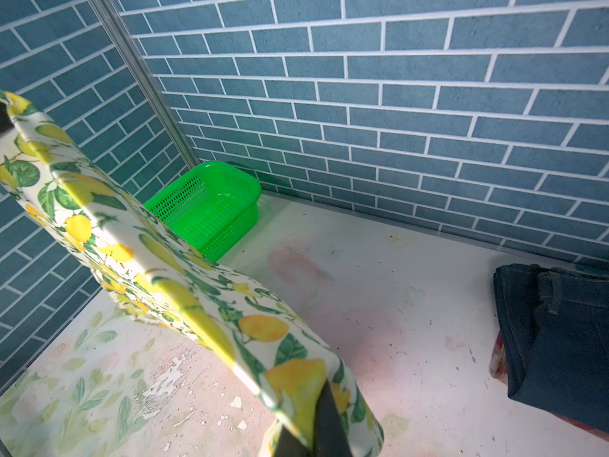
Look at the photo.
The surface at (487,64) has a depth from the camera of 36.7 centimetres.
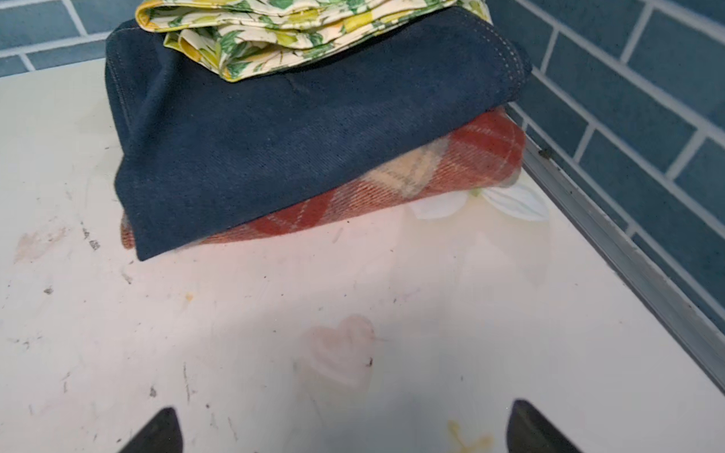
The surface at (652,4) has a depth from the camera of 24.0 centimetres.
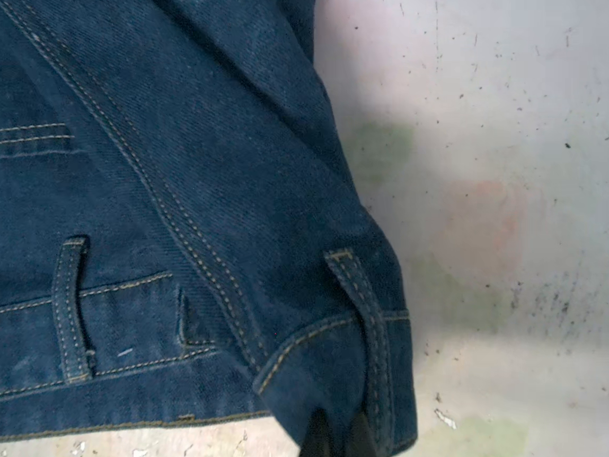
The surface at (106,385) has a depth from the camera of 17.6 centimetres.
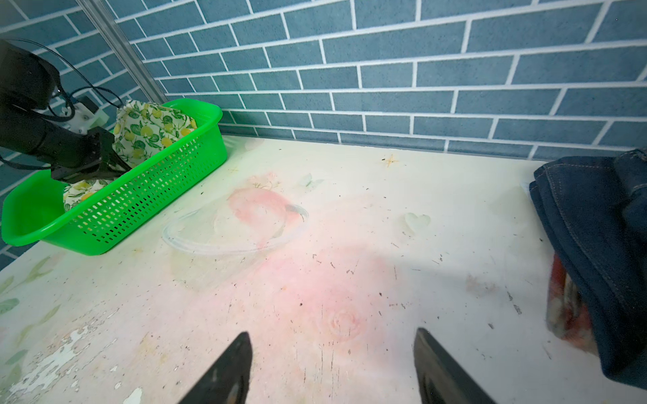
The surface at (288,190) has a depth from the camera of 41.9 centimetres.
